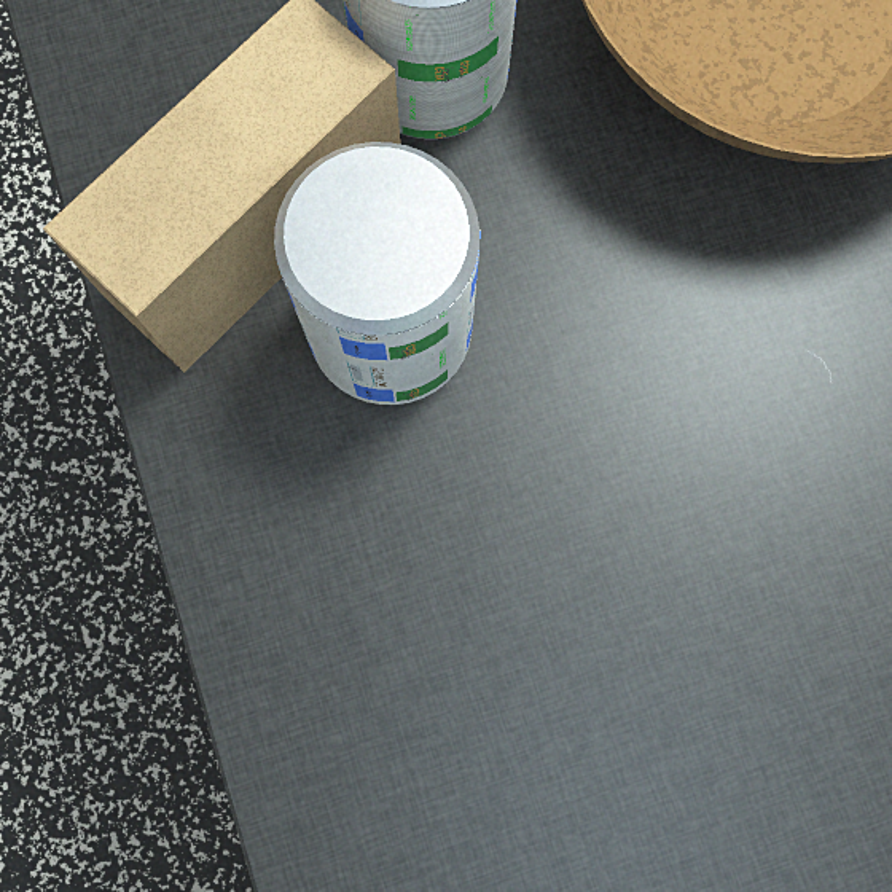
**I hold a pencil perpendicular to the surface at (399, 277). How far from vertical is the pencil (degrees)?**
~0°

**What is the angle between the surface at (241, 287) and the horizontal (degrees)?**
~90°

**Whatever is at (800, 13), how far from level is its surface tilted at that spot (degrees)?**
~0°

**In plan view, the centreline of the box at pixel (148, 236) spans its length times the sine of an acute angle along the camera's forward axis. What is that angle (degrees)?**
~47°

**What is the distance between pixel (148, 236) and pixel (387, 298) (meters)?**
~0.105 m

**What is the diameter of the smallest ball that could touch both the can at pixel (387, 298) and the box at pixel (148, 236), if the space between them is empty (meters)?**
~0.016 m

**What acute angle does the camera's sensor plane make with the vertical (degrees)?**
~78°

